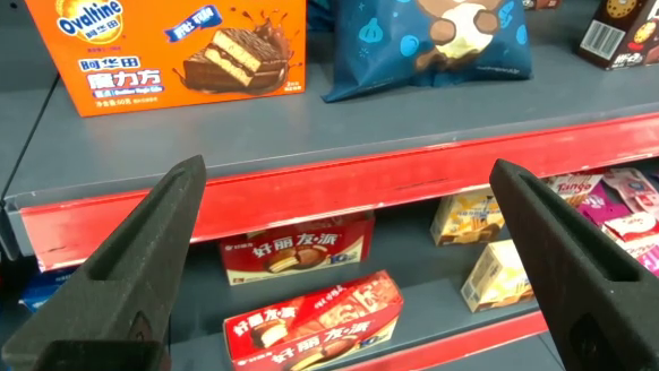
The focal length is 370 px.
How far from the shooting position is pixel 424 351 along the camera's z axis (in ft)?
1.940

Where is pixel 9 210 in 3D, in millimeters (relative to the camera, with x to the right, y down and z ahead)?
(-186, 15, 211)

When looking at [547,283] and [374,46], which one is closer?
[547,283]

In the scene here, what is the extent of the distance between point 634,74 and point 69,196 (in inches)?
20.07

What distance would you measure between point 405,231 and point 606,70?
1.479ft

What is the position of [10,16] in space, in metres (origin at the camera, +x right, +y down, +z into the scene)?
(-0.343, -0.182, 0.390)

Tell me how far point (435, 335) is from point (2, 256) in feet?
1.841

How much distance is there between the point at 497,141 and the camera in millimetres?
294

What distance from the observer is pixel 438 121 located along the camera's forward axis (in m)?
0.293

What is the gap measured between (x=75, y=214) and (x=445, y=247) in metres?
0.654

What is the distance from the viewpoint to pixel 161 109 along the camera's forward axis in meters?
0.289

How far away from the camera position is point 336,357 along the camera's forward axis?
53.5 cm

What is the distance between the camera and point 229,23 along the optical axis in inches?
10.30

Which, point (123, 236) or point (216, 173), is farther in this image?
point (216, 173)

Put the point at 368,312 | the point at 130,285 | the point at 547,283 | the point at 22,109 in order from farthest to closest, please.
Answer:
the point at 368,312
the point at 22,109
the point at 547,283
the point at 130,285

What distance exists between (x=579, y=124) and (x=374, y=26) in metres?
0.195

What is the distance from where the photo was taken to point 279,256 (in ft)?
2.074

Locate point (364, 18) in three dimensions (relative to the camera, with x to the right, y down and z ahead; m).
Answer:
(0.027, -0.132, 0.290)

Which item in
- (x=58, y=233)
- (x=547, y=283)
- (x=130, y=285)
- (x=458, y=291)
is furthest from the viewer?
(x=458, y=291)

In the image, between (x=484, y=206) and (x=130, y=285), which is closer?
(x=130, y=285)

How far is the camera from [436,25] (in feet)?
0.932

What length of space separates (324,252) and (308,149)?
423mm

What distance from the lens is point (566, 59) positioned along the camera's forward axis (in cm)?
39.9
